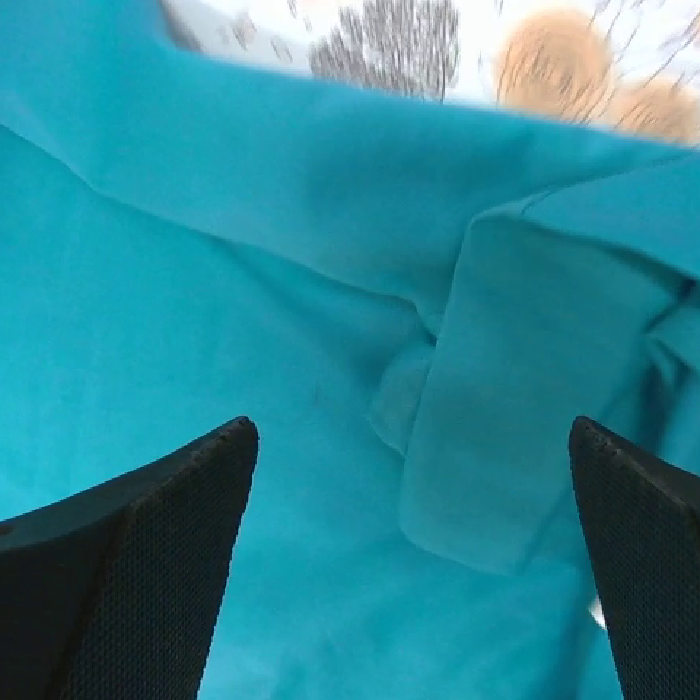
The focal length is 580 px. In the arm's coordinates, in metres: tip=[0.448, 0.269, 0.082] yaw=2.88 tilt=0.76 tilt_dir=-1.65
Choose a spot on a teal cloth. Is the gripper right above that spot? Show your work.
Teal cloth: pixel (197, 241)
Where the gripper would land: (437, 394)
Gap right in the image ~ -0.101 m
Gap up in the image ~ 0.055 m
Image right, in the arm's axes = (cos(yaw), sin(yaw)) = (cos(2.88), sin(2.88)) = (-0.966, 0.259)
Image up, in the arm's axes = (-sin(yaw), cos(yaw)) = (-0.259, -0.966)
Move = gap right * image right + gap up * image up = -0.101 * (-0.966, 0.259) + 0.055 * (-0.259, -0.966) = (0.083, -0.079) m
New position = tip + move = (0.448, 0.269) + (0.083, -0.079) = (0.531, 0.190) m
Distance to move = sqrt(0.083**2 + (-0.079)**2) = 0.115 m
Lined up (within 0.02 m)? 0.115 >= 0.02, so no
